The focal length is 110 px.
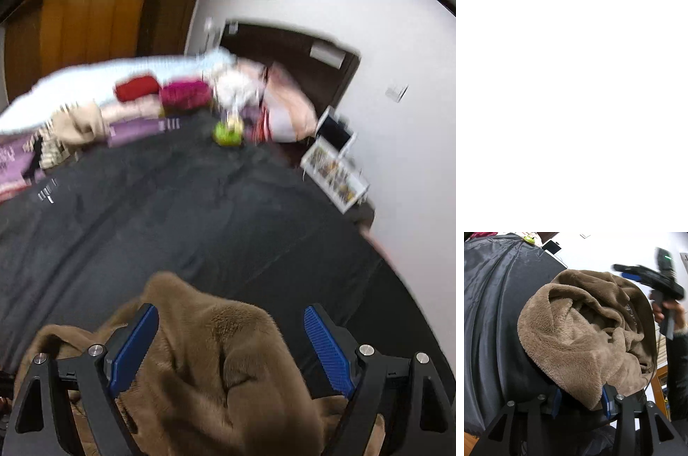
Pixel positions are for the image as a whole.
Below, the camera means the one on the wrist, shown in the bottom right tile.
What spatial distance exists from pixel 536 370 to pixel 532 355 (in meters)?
0.027

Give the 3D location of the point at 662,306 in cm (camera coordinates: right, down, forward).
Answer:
(19.2, -8.8, 16.8)

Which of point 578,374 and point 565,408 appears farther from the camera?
point 565,408

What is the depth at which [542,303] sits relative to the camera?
0.332 ft

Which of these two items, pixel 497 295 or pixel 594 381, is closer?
pixel 594 381

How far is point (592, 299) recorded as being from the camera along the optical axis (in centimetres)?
14.5

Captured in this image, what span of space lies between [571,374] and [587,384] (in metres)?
0.017

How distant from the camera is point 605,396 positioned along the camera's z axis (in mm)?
79

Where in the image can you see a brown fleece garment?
(582, 335)

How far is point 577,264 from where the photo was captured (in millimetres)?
935

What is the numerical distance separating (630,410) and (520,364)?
0.366 ft

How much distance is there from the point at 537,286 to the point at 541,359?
0.179 metres

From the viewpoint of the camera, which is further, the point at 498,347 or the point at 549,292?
the point at 549,292

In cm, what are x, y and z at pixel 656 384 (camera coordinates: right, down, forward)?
(103.6, 51.0, 101.2)

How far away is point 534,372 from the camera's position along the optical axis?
11.2 centimetres

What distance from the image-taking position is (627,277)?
0.224 metres

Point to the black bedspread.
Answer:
(479, 317)

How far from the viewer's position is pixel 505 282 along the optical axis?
0.420 feet

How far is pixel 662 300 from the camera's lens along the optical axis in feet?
0.540
